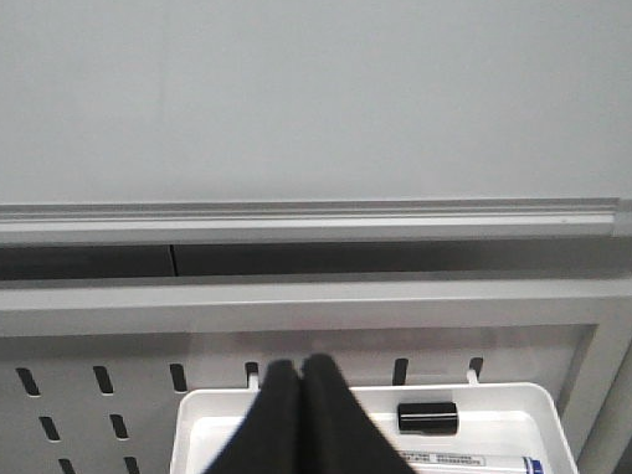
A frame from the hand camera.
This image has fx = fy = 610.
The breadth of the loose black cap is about 1.7 centimetres.
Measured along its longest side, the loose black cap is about 3.1 centimetres.
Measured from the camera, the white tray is 30.9 centimetres away.
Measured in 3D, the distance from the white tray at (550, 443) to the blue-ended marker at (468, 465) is 4.4 centimetres.
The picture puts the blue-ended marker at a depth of 30.3 centimetres.
